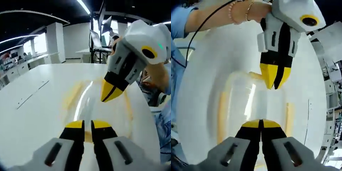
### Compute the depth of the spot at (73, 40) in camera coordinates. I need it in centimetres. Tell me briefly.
Somewhere near 426.8 centimeters.

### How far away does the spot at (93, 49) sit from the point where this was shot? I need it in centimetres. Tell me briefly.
About 82.0 centimeters from the camera.

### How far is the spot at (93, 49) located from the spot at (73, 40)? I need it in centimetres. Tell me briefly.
Straight line: 439.0 centimeters.

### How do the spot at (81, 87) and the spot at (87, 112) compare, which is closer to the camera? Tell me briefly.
I'd say the spot at (87, 112).

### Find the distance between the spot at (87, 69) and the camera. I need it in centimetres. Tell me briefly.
About 63.0 centimeters.

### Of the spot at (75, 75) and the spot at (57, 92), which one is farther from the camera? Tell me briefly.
The spot at (75, 75) is further away.

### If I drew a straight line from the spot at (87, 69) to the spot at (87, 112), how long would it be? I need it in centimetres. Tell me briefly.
~44.8 centimeters

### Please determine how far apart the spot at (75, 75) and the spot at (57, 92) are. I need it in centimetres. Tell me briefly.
The distance is about 21.1 centimeters.

